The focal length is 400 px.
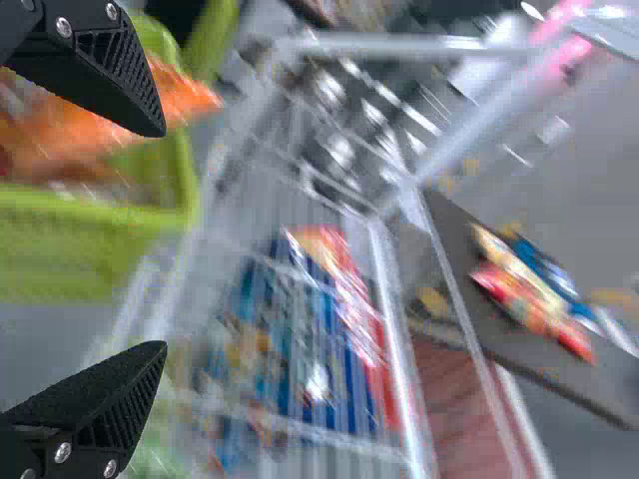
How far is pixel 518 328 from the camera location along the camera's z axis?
3.730 ft

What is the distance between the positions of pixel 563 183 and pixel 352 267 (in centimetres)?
155.4

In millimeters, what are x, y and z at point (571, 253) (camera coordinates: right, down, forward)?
(1183, 80, 1865)

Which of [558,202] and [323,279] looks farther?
[558,202]

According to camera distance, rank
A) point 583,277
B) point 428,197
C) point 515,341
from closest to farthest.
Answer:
point 515,341 < point 428,197 < point 583,277

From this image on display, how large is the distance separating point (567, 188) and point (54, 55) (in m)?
1.948

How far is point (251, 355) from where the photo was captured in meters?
0.466

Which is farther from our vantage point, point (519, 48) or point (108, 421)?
point (519, 48)

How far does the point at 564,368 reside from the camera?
3.779 feet

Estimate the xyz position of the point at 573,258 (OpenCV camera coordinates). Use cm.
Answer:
(120.3, 10.5, 188.1)

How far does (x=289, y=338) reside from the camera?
450 mm

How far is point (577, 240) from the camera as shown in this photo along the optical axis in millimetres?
1821

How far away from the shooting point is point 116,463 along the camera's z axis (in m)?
0.117

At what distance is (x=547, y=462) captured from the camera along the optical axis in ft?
6.871

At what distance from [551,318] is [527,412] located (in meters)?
1.455

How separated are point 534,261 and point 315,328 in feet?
4.302

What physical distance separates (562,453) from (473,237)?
5.517ft

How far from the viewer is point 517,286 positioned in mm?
1181

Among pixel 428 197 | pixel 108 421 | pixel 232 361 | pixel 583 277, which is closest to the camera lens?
pixel 108 421

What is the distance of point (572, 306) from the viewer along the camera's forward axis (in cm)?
141.3

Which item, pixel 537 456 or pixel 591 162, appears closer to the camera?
pixel 591 162

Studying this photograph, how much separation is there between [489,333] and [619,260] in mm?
1313

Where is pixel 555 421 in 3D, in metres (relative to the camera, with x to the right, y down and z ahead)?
(1.431, 1.144, 2.408)
